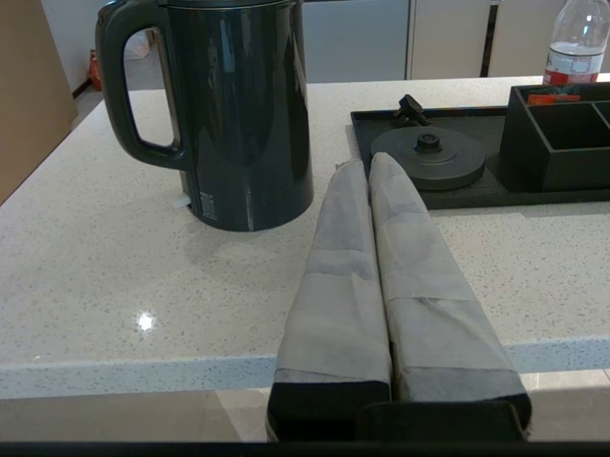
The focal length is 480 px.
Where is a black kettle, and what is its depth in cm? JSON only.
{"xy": [236, 98], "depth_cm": 41.6}
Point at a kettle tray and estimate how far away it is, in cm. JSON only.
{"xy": [512, 185], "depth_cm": 54.7}
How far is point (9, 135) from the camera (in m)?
2.146
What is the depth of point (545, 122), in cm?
56.1
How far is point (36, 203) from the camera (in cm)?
54.0
